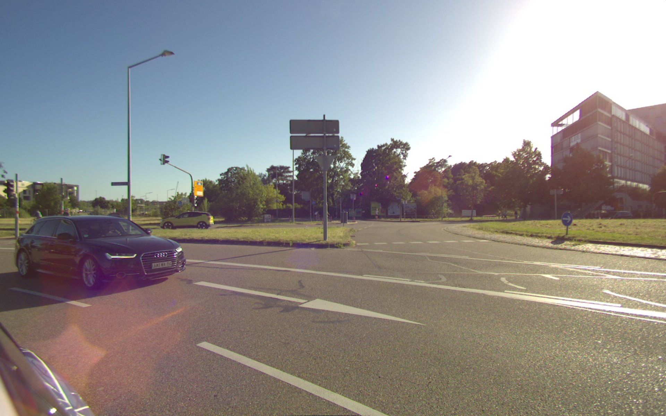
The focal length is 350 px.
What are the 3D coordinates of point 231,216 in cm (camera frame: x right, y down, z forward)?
(-1215, 117, 4381)

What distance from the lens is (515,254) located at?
10.1m

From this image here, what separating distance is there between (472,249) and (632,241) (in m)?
5.13

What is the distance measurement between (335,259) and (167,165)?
2478 centimetres

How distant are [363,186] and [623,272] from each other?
6229 cm

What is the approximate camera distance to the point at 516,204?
187ft

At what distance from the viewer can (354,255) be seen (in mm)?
10778

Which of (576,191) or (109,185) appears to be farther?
(576,191)

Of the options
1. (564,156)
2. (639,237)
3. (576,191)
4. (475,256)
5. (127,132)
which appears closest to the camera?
(475,256)

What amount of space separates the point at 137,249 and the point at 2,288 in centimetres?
260

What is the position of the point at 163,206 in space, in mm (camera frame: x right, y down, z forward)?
(-19362, -23, 40797)

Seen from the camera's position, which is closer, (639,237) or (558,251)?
(558,251)

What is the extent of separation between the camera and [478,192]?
57768 millimetres

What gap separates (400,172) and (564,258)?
63430mm

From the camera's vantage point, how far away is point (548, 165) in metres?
58.7

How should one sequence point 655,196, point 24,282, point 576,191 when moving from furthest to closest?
point 655,196, point 576,191, point 24,282

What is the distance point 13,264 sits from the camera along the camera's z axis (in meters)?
8.62

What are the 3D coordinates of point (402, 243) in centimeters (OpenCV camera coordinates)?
(307, 146, 1432)

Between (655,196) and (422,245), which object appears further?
(655,196)

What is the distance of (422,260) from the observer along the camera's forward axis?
944cm

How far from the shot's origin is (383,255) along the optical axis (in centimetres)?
1063

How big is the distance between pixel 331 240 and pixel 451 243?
4.76 meters

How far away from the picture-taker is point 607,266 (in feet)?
26.1
